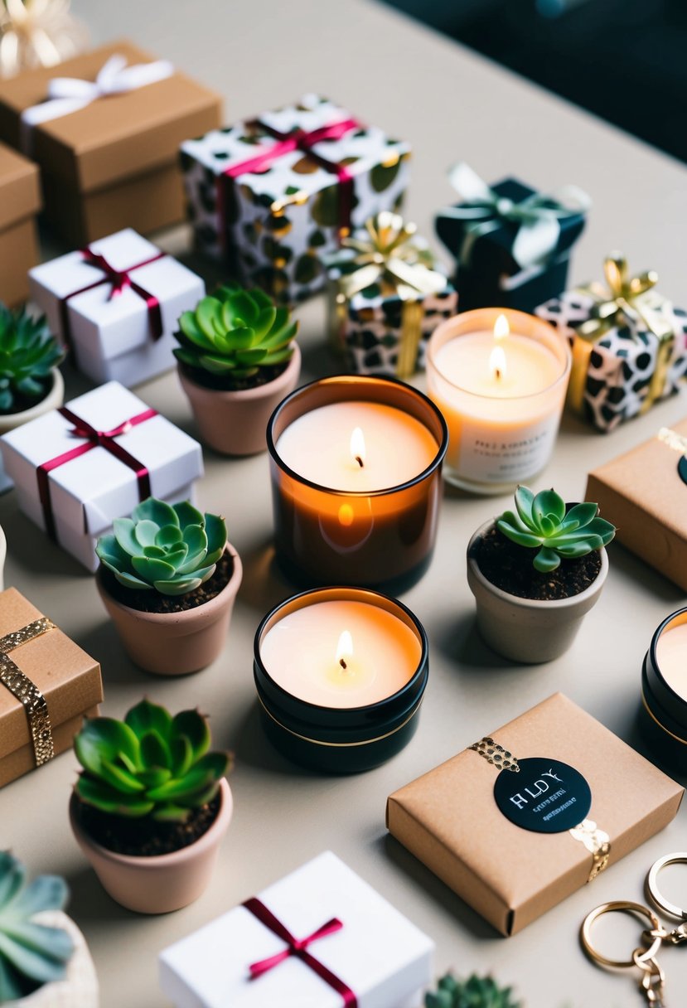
What is the depth value of the animal print gift box at pixel (288, 191)?
1.063 metres
How far does the camera sit from the small brown gift box at pixel (518, 850)?
0.823 metres
Depth estimate for the white gift box at pixel (121, 312), please.
1.017 metres
What's the z-distance of the black tin candle at pixel (340, 677) from the camera?
0.866 metres
how far behind the point at (309, 545), depth-wise, is the point at (313, 233)?
0.161 metres
Camera distance of the point at (51, 525)?
0.960 metres
From the white gift box at pixel (121, 312), how far is the animal print gift box at pixel (288, 191)?
0.119 metres
the point at (268, 63) further than 3 metres from cam
(Y/N)
N
